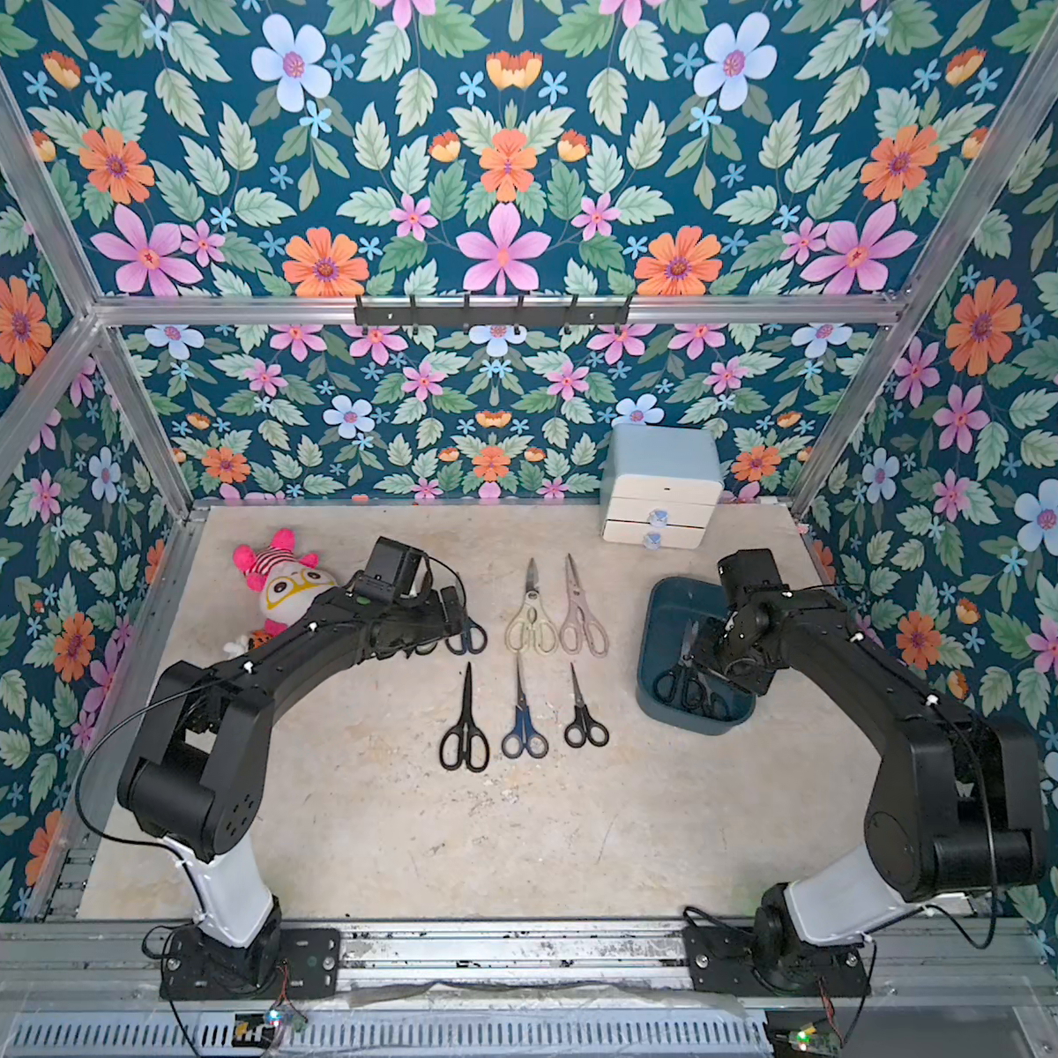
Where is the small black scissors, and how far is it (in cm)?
(583, 728), 93.7 cm
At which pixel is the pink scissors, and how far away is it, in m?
(581, 629), 1.052 m
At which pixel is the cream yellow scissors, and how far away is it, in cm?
(532, 626), 104.6 cm
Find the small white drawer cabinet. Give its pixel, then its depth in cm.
(659, 484), 106.0 cm
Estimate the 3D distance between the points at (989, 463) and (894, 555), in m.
0.214
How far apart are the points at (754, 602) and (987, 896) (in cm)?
30.6
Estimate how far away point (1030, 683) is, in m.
0.780
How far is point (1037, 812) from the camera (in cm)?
45.2
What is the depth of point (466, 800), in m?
0.881
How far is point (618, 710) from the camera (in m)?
0.961
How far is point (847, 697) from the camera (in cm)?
55.8
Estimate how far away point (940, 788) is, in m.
0.450
